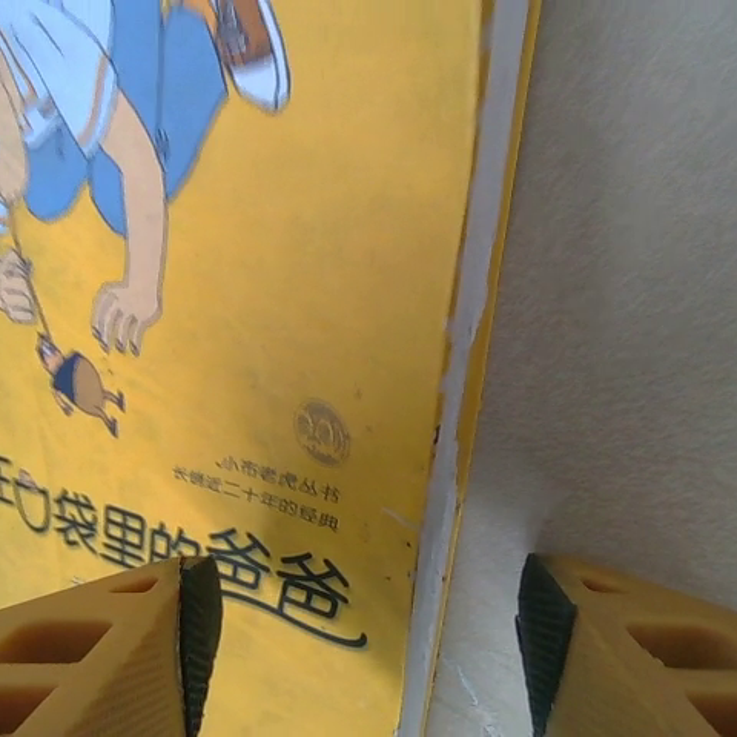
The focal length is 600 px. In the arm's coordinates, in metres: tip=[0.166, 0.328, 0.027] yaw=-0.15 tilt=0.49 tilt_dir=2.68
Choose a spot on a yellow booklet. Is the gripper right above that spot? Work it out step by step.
Yellow booklet: at (186, 307)
Going straight down, the gripper lands at: (377, 594)
Offset right in the picture ~ -0.028 m
Offset up in the picture ~ 0.044 m
Picture right, in the arm's axes = (cos(yaw), sin(yaw)) = (cos(-0.15), sin(-0.15)) = (0.989, -0.149)
Picture up, in the arm's axes = (-sin(yaw), cos(yaw)) = (0.149, 0.989)
Move = offset right * picture right + offset up * picture up = -0.028 * (0.989, -0.149) + 0.044 * (0.149, 0.989) = (-0.021, 0.048) m
New position = tip + move = (0.166, 0.328) + (-0.021, 0.048) = (0.145, 0.376) m
Length of the move = sqrt((-0.021)**2 + 0.048**2) = 0.052 m
Lined up (within 0.02 m)? 0.052 >= 0.02, so no
